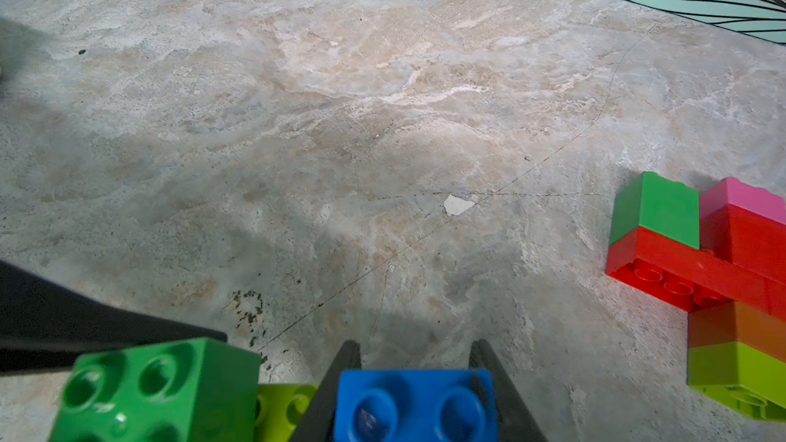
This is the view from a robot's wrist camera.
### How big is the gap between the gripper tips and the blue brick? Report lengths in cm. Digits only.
3.4

